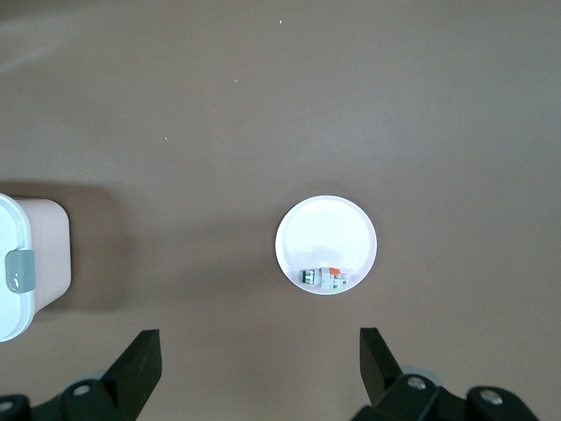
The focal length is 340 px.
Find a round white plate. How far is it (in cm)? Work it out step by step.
Location: (326, 231)
Opposite edges: (275, 245), (376, 245)
Size in pixels = 376 − 275 = 101 px
Actual size ≈ 18.5 cm
Depth = focal length × actual size / size in pixels = 340 × 18.5 / 101 = 62.3 cm
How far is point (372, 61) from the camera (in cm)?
59.9
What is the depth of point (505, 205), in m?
0.61
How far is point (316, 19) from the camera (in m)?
0.60
